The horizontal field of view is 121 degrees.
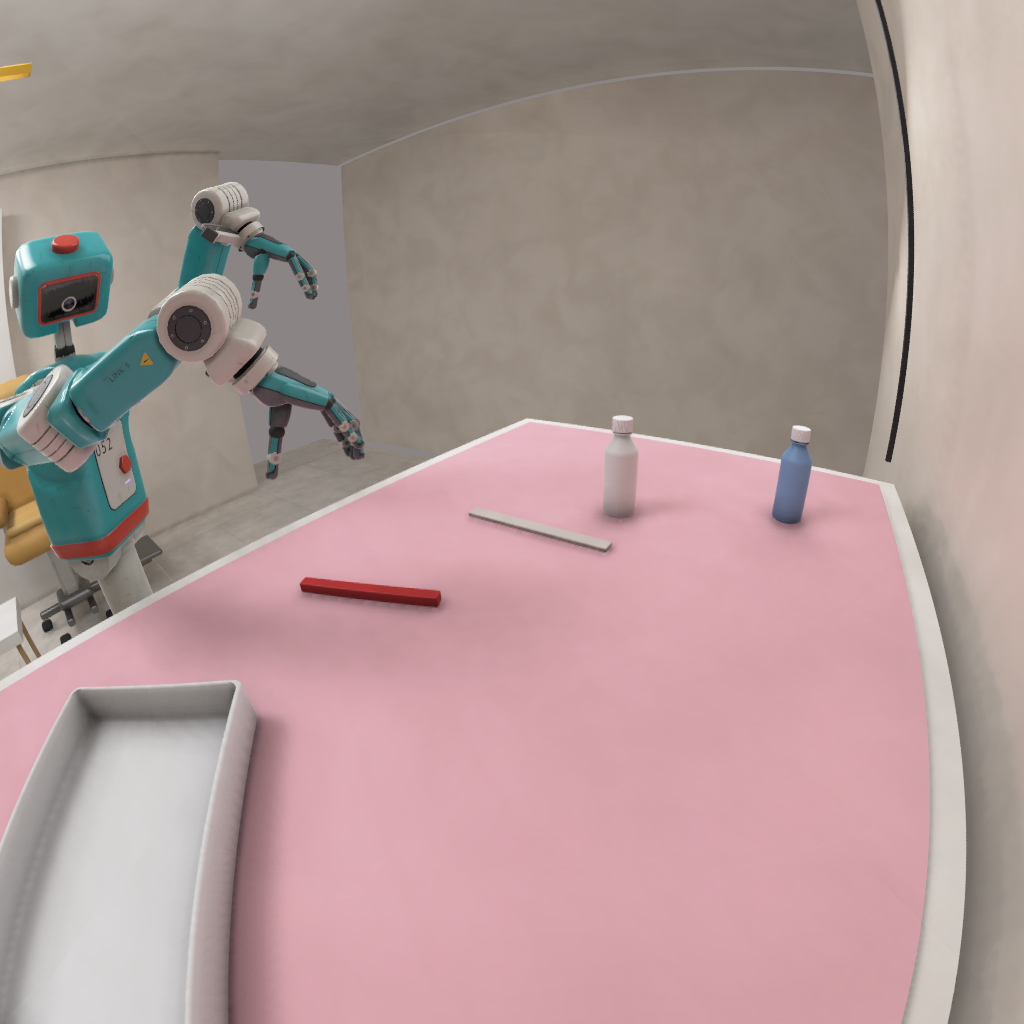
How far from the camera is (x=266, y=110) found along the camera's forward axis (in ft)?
7.15

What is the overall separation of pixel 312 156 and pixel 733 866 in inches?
200.01

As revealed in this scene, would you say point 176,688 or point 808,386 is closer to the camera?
point 176,688

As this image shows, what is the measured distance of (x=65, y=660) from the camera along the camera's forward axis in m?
0.35

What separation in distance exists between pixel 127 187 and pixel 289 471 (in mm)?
2989

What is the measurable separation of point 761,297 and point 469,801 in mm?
3064

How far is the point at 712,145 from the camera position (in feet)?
7.19

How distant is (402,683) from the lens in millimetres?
367

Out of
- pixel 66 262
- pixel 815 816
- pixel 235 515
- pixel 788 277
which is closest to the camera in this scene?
pixel 815 816

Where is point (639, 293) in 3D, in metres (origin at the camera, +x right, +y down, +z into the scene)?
(0.842, -1.443, 2.895)

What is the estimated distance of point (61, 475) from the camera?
0.49 m

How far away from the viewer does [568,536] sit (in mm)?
571

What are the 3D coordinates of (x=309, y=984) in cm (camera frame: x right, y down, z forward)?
(-10.4, 24.3, 14.7)

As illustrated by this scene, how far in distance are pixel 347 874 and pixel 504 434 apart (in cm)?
87.2

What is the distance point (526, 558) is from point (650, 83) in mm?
3393

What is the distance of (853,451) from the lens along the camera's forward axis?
2468 mm

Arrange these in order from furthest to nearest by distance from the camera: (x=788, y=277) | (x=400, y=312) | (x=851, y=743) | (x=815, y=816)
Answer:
(x=400, y=312) > (x=788, y=277) > (x=851, y=743) > (x=815, y=816)

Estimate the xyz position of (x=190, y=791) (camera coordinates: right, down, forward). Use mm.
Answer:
(-225, 196, 246)

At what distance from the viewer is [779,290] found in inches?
93.70

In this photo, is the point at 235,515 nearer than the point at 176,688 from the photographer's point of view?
No

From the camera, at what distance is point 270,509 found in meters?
3.48

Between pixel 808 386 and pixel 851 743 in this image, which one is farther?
pixel 808 386

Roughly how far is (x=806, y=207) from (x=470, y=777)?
10.399ft
